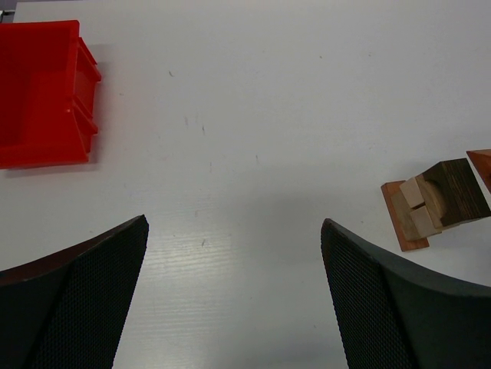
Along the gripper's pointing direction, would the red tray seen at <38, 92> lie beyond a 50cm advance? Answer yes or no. no
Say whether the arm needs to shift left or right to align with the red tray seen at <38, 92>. left
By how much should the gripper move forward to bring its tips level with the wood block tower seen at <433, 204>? 10.3cm
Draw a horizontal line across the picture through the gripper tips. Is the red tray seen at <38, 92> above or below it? above
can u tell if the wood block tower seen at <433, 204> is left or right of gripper right
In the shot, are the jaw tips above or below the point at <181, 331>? above
